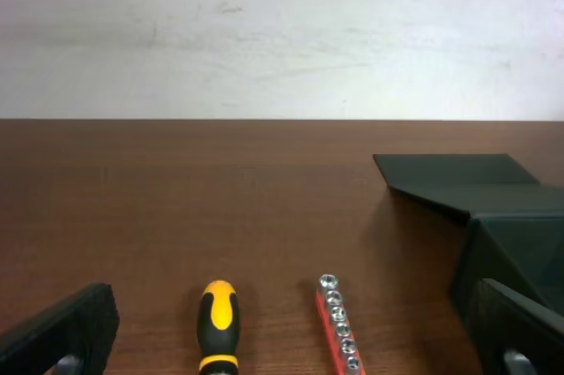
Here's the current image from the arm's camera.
- Camera distance of the screwdriver, in centimetres? Digits only.
= 24.8
- how do i move the hand so it points straight at the screwdriver, left/right and up/down
(in centimetres) Digits only. Positive means left and up.
= [5.0, -13.0]
